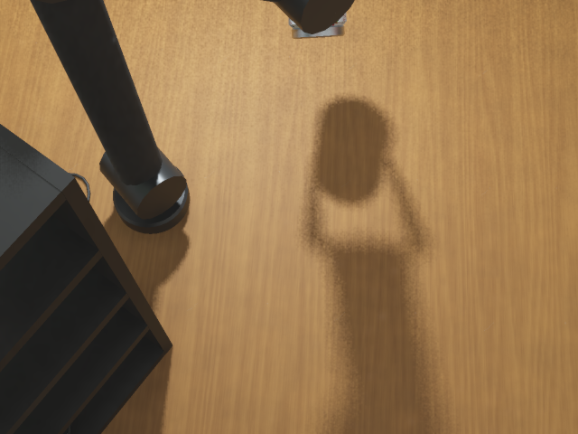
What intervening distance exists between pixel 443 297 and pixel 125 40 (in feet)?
2.30

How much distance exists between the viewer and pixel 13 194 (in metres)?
0.67

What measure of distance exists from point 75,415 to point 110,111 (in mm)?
380

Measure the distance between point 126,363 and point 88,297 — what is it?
273 millimetres

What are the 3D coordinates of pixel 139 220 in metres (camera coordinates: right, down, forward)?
(-0.228, 0.005, 1.234)

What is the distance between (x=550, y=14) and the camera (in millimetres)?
1416

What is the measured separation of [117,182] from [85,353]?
0.871 ft

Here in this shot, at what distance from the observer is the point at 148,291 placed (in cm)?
122.5

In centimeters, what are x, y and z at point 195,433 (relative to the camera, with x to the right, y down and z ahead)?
(-13.2, 30.6, 114.0)

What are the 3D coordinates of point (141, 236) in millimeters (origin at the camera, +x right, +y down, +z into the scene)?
(-231, 30, 1261)

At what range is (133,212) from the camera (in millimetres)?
1238

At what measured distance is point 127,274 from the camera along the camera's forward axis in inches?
35.11

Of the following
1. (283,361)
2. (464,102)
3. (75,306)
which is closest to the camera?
(75,306)

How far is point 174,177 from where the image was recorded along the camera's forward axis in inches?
45.85

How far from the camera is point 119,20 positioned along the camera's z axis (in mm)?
1425

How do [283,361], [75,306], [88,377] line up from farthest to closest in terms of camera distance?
[283,361] → [88,377] → [75,306]

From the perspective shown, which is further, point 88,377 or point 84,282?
point 88,377

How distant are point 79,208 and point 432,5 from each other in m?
0.91

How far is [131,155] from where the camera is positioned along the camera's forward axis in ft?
3.51

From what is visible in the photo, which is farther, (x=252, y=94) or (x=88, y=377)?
(x=252, y=94)

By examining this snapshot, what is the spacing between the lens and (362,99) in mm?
1353

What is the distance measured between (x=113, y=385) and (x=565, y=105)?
85.1 cm

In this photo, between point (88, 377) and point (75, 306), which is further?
point (88, 377)
